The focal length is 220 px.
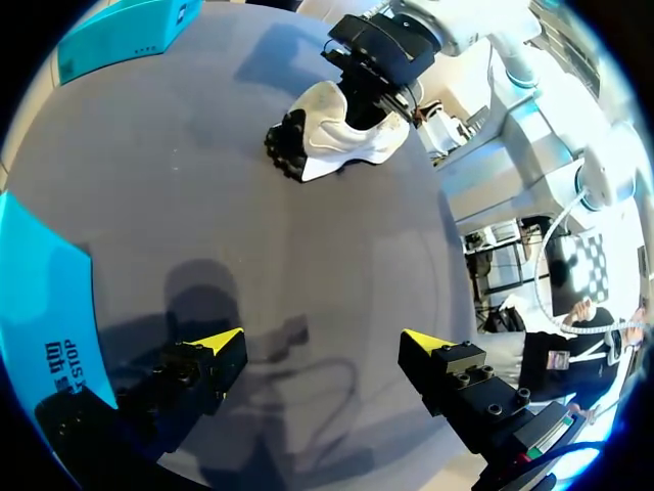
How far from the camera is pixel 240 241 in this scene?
206mm

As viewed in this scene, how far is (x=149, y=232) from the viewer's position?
0.523 ft

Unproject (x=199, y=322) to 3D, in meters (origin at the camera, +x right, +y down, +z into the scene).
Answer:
(-0.115, 0.066, 0.166)

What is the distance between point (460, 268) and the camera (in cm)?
41.2

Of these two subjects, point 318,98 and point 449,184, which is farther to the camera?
point 449,184

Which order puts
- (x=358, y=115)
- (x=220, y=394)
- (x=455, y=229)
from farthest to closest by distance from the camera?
(x=455, y=229) → (x=358, y=115) → (x=220, y=394)

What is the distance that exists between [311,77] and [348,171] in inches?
10.08

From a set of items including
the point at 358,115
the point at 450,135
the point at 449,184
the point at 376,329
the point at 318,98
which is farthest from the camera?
the point at 450,135

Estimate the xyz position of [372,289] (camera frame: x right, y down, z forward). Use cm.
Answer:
(6.1, 5.2, 27.2)

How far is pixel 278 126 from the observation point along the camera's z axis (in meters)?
0.247

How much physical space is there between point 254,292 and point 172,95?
308 mm

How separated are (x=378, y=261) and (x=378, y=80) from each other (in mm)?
227

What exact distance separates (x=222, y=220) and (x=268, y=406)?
197mm

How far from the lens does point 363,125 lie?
0.775 ft

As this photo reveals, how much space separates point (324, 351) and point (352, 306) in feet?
0.208

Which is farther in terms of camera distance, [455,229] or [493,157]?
[493,157]

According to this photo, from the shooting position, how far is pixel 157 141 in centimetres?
17.7

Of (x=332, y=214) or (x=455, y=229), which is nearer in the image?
(x=332, y=214)

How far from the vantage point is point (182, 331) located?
0.155m

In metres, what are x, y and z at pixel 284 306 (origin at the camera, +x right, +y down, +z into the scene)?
(-0.041, 0.057, 0.212)

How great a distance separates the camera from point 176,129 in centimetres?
19.1

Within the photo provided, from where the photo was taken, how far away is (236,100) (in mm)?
245

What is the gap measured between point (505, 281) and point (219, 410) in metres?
2.835
